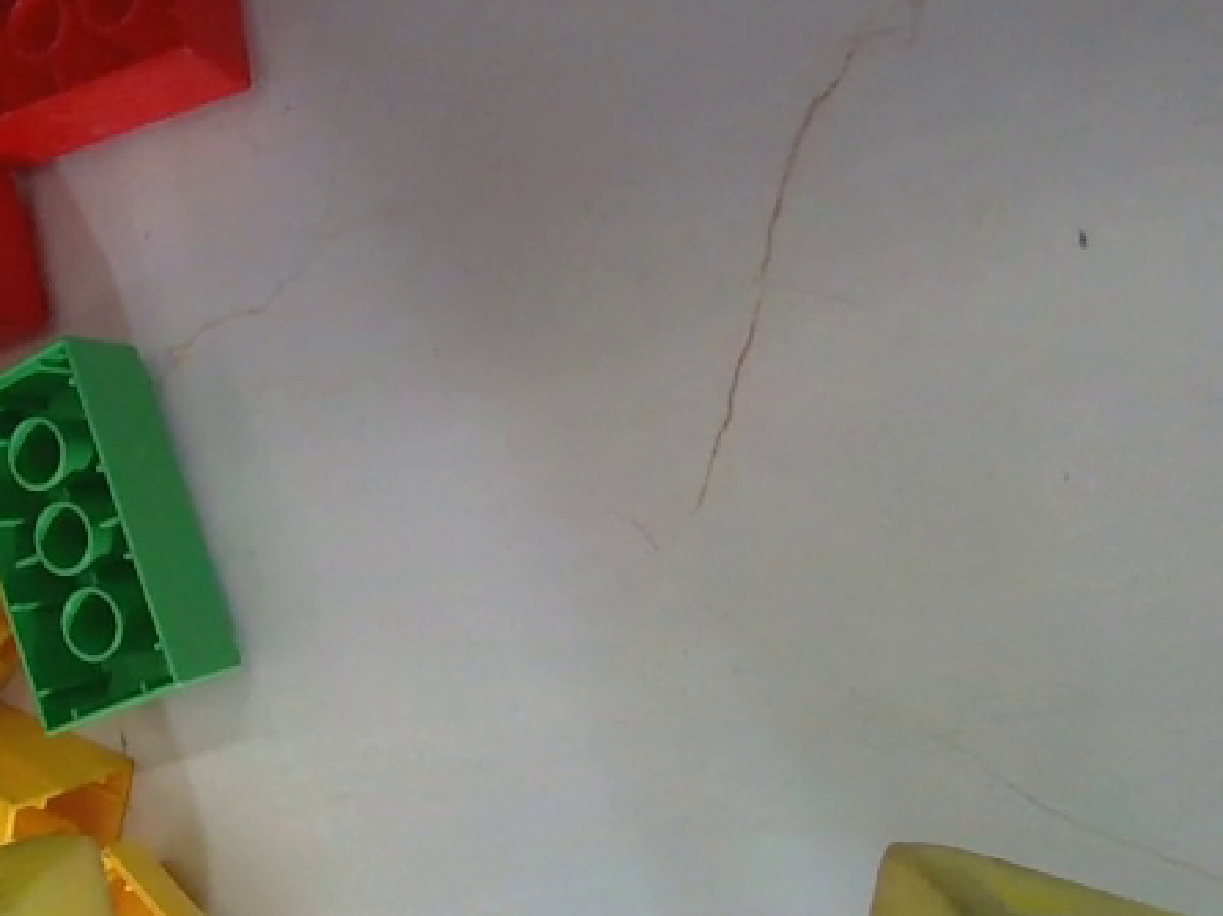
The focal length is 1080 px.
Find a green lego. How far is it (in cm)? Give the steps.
Pixel: (119, 615)
Edge pixels: (32, 359), (146, 696)
Span in pixels = sqrt((146 - 32)^2 + (696 - 359)^2) = 356 px
Actual span ≈ 6.3 cm
Distance = focal length * actual span / span in pixels = 1080 * 6.3 / 356 = 19.1 cm
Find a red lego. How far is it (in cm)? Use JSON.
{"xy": [94, 26], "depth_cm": 18.3}
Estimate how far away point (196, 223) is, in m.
0.201
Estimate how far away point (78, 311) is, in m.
0.212
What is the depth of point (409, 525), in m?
0.188
